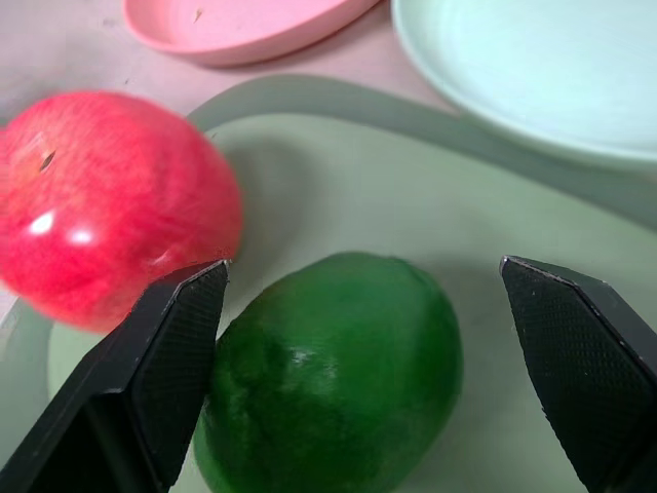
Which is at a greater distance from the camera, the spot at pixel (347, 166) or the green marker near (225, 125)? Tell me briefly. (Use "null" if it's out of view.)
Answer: null
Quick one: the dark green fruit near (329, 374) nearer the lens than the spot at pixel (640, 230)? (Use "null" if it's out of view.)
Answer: Yes.
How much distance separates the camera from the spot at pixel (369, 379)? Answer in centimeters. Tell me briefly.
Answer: The camera sees the spot at pixel (369, 379) at a depth of 8.2 cm.
